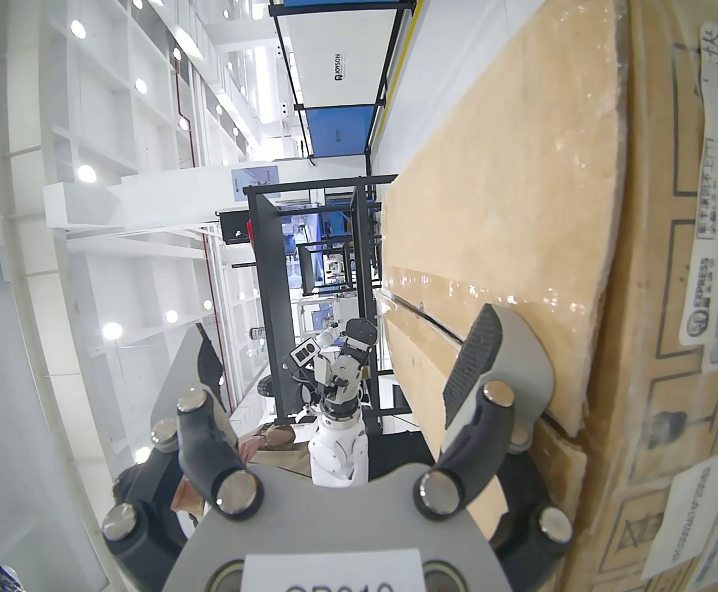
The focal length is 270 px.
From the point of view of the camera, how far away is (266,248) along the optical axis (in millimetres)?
828

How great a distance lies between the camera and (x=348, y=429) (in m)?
0.46

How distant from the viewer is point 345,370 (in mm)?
426

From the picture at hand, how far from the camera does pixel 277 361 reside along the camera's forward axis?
32.60 inches

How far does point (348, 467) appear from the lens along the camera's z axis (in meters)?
0.47

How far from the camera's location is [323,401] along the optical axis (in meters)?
0.43

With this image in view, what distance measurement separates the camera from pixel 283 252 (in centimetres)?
103.6

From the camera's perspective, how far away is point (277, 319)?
2.854 ft

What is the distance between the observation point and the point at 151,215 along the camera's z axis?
3.13 meters
